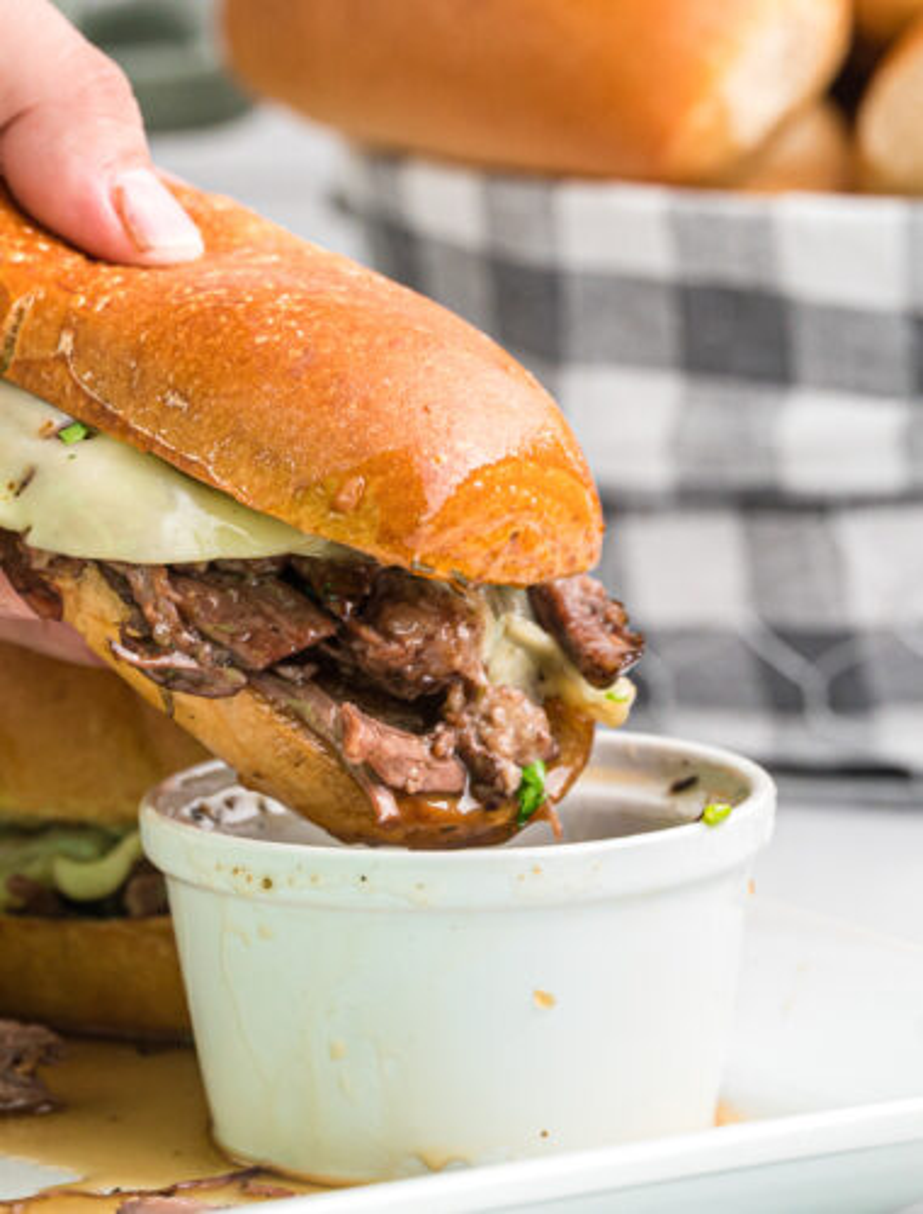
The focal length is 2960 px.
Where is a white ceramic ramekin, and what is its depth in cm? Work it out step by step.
Pixel: (467, 972)
Edge pixels: (195, 1020), (739, 923)
Apparent size = √((739 − 195)² + (1020 − 923)²) = 553 px
Real size ≈ 7.9 cm
Distance = focal length × real size ÷ apparent size = 2960 × 7.9 ÷ 553 = 42.3 cm
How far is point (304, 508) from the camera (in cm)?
40.4
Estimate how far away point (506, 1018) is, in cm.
42.0
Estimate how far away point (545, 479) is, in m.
0.413
